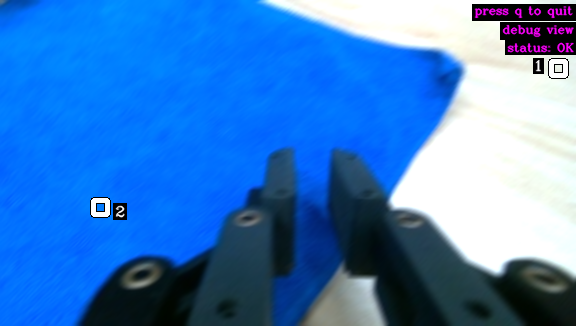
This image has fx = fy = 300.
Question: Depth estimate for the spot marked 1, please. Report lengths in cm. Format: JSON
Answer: {"estimate_cm": 15.9}

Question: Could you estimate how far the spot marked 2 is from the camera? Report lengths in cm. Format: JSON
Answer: {"estimate_cm": 11.3}

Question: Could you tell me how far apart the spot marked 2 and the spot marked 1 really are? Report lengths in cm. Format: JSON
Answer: {"estimate_cm": 23.4}

